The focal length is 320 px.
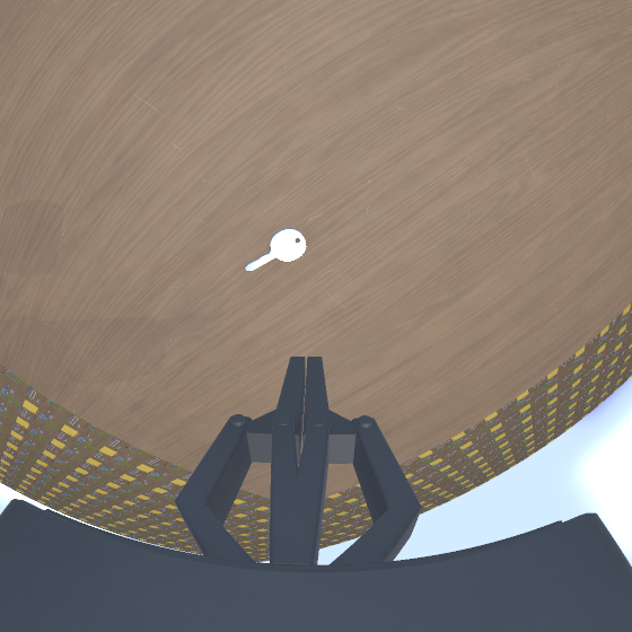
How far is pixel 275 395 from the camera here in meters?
0.33

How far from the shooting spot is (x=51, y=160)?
0.497ft

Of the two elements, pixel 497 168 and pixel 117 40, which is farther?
pixel 497 168

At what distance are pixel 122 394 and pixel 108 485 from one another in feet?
8.64

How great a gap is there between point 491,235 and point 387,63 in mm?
172

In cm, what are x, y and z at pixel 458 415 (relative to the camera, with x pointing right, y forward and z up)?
(22.1, 44.0, -15.4)

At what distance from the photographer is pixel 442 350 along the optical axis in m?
0.33

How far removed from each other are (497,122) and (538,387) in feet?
8.38

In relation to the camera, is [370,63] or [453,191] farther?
[453,191]

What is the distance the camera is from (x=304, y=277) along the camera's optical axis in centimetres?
25.0

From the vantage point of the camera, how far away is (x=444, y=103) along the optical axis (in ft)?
0.58

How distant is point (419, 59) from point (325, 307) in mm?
210

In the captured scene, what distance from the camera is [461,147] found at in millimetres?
199

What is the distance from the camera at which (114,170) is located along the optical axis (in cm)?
17.1

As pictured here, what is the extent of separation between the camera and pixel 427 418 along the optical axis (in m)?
0.42

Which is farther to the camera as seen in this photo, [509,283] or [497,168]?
[509,283]

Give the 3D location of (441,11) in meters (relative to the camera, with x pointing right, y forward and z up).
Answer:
(0.085, 0.132, 0.207)

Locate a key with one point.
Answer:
[281, 247]
